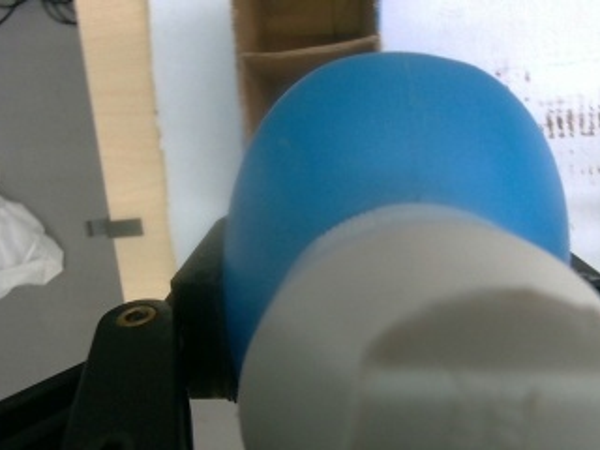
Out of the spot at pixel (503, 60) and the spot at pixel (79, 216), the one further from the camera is the spot at pixel (79, 216).
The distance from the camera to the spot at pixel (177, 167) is 47.6 centimetres.
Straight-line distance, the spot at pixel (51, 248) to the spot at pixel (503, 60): 128.4 centimetres.
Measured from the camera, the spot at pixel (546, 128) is 42.6 centimetres away.
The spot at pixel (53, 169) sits 121.6 centimetres from the camera.
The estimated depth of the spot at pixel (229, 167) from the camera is 46.8 centimetres.
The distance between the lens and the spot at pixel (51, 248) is 124.9 centimetres.
